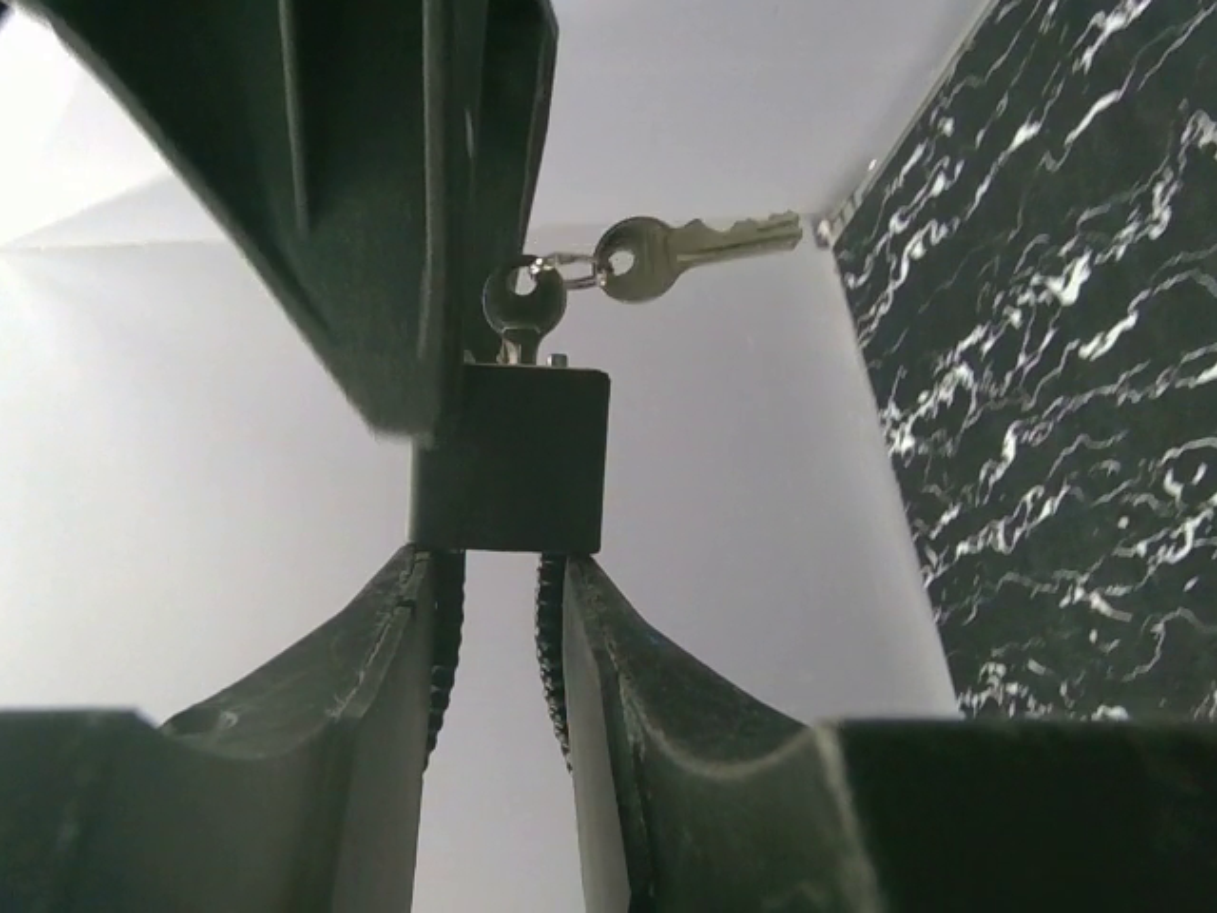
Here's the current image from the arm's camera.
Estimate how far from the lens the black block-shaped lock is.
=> around 13.5 cm
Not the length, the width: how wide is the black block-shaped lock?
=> around 3.1 cm
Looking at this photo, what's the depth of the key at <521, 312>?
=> around 14.4 cm
